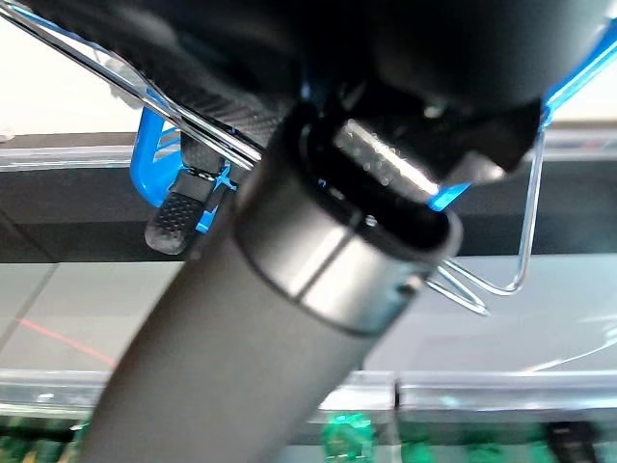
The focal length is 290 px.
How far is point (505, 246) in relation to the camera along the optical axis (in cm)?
72.2

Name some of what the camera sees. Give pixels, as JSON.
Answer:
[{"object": "thin metal handle", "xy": [524, 251]}]
